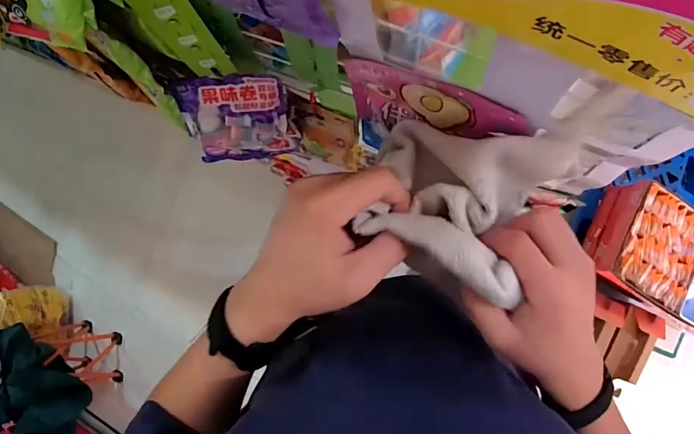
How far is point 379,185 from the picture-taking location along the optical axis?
281 mm

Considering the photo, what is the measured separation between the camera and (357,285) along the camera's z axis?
28.0 cm

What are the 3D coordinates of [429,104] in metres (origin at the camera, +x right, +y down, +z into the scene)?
(0.057, -0.080, 0.310)

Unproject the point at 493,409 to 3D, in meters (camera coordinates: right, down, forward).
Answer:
(0.092, 0.124, 0.262)

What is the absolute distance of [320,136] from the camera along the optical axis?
0.581 metres

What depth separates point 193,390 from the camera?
339 mm

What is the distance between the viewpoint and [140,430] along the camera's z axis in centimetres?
30.1

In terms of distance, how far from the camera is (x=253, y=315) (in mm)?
300

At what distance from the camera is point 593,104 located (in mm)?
233

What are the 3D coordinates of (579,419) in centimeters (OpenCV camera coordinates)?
(18.4, 16.5, 30.5)

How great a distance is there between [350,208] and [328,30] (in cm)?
10.6

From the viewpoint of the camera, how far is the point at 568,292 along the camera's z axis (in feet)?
0.839

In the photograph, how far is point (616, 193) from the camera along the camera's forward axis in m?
1.221
